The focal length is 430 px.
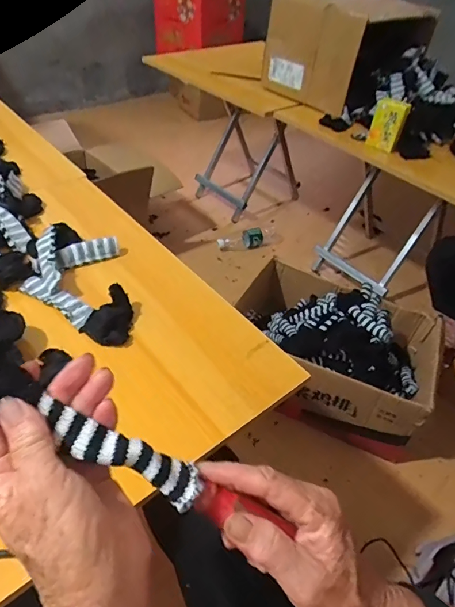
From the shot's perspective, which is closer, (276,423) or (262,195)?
(276,423)

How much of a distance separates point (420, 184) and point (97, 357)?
2.848 feet

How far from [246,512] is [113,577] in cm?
9.2

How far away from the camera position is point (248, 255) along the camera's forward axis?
1.507 metres

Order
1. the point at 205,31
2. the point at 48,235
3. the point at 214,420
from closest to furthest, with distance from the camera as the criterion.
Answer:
the point at 214,420, the point at 48,235, the point at 205,31

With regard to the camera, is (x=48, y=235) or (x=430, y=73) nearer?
(x=48, y=235)

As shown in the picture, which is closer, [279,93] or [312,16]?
[312,16]

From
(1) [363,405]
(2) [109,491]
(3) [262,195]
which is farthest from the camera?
(3) [262,195]

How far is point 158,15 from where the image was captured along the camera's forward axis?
2.096 meters

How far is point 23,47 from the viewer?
198.6 cm

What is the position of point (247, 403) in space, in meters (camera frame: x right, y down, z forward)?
(0.023, 0.114, 0.491)

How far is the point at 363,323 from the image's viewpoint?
987 mm

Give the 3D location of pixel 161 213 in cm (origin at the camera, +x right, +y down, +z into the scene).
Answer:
(-25.9, -35.1, 166.1)

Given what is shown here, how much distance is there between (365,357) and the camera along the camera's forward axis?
96.6 cm

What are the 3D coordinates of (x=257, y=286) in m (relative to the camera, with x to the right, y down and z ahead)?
(0.085, -0.049, 1.216)

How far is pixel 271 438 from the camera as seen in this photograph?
102.0cm

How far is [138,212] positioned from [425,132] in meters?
0.816

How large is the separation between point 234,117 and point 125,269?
1.231 metres

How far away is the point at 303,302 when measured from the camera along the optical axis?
1192 millimetres

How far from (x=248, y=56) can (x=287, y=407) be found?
1.017m

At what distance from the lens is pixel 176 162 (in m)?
1.767

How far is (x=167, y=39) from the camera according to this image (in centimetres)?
213.3

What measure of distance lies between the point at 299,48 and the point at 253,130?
1.876 feet
